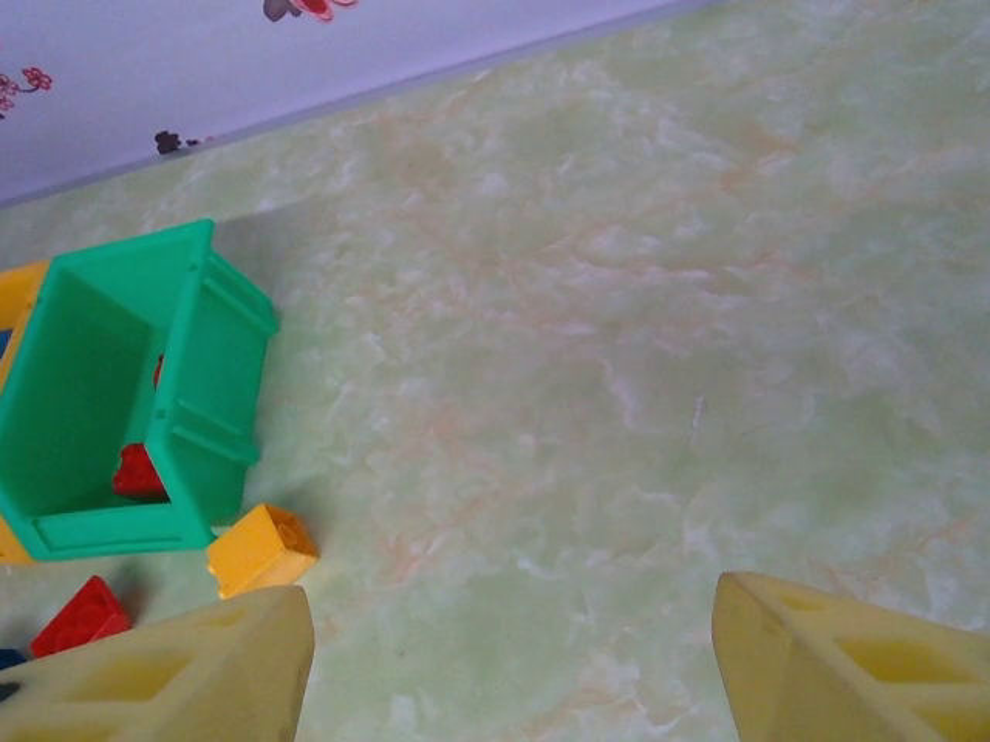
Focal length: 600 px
If this photo were mirrored left to right, would the yellow lego @ column 266, row 549 end up on the right half?
Options: no | yes

yes

When laying out callouts, which side of the yellow lego @ column 266, row 549, left or right, is farther from the gripper?
Options: right | left

left

